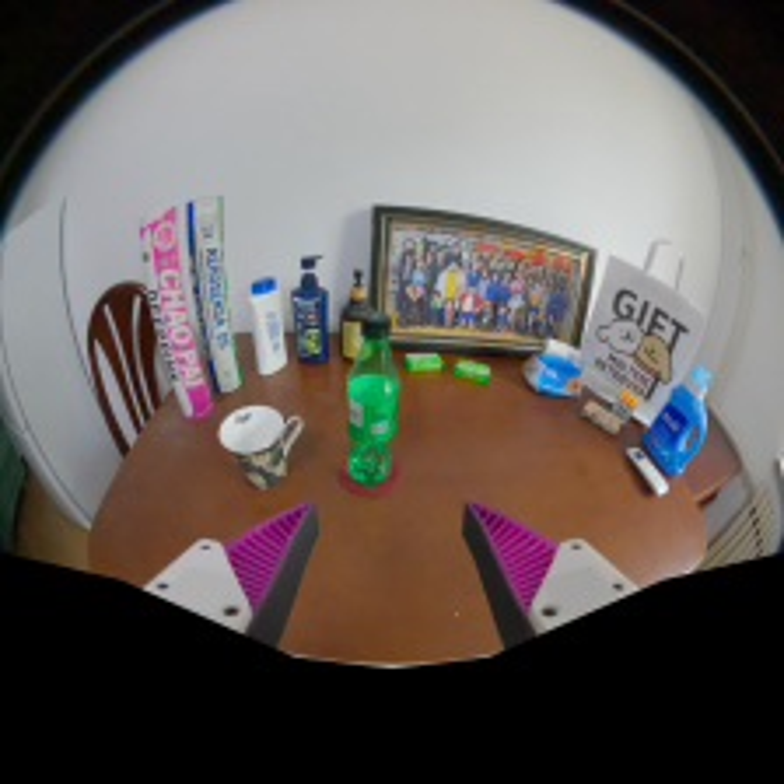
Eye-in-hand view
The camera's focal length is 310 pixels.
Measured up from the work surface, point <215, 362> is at 7.6 centimetres.
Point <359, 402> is 16.0 centimetres above the work surface.
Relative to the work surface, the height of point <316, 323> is 10.5 centimetres.
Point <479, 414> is 0.0 centimetres above the work surface.
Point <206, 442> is 0.0 centimetres above the work surface.
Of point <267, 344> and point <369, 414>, point <369, 414> is higher.
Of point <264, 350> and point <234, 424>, point <264, 350> is lower.
